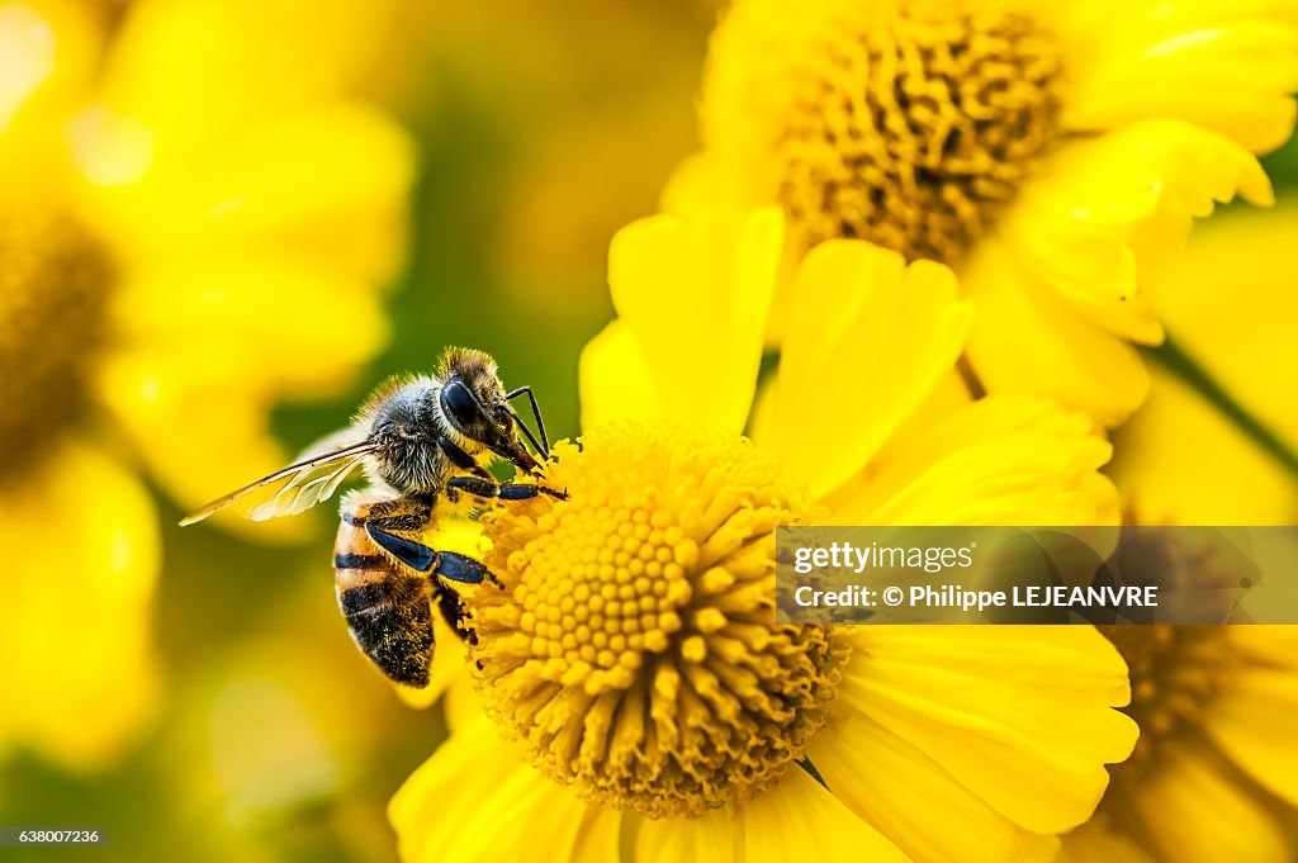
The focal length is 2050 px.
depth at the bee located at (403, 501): 0.076 metres
